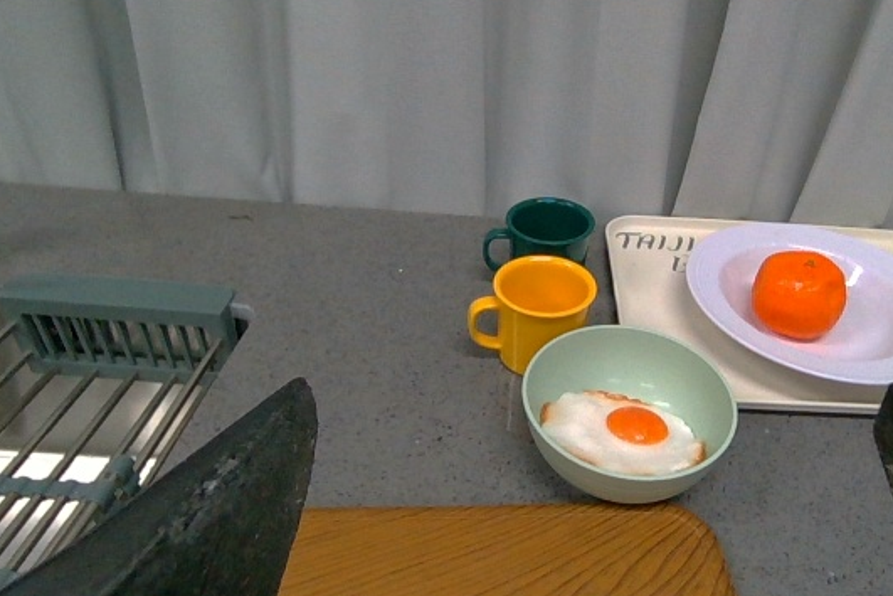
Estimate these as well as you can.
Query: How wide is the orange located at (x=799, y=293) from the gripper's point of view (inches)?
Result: 2.9 inches.
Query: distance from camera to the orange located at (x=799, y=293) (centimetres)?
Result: 53.8 centimetres.
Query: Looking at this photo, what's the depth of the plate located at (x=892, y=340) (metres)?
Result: 0.577 metres.
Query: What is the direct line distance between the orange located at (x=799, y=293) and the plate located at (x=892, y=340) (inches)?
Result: 4.4 inches.
